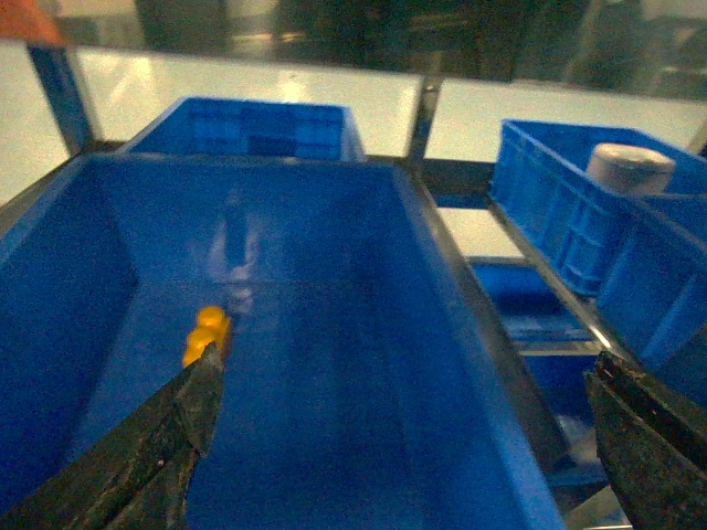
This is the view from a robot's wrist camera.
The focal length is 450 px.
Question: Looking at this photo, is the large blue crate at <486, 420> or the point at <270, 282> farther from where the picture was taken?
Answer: point at <270, 282>

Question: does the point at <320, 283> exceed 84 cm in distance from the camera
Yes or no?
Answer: no

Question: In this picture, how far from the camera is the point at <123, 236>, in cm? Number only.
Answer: 53.9

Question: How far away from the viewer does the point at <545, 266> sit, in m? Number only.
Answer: 0.792

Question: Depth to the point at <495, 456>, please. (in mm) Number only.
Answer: 247

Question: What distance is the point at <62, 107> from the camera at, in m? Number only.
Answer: 0.841

